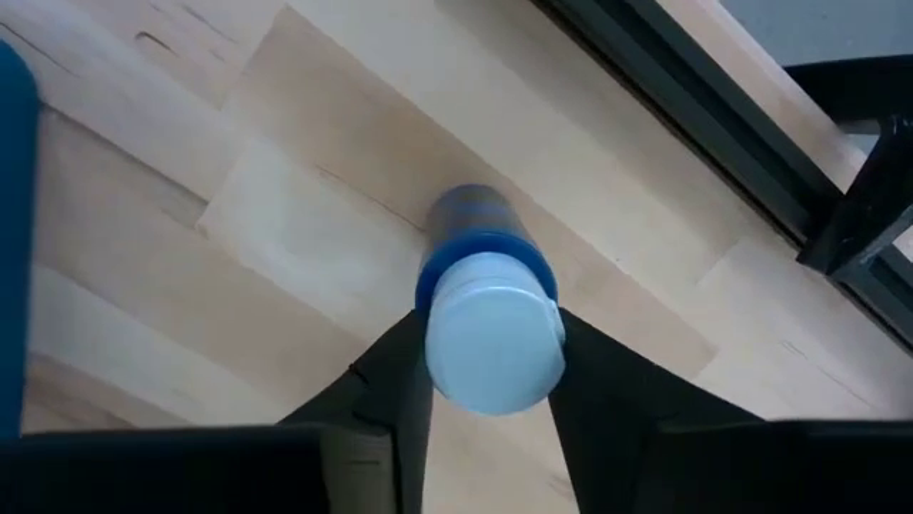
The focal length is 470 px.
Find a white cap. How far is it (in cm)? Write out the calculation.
Position in the image: (495, 329)
Opposite edges: (427, 333), (562, 333)
Apparent size = 562 − 427 = 135 px
True size ≈ 2.5 cm
Depth = focal length × true size / apparent size = 470 × 2.5 / 135 = 8.7 cm
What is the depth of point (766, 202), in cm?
17.0
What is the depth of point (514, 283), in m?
0.086
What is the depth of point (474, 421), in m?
0.206
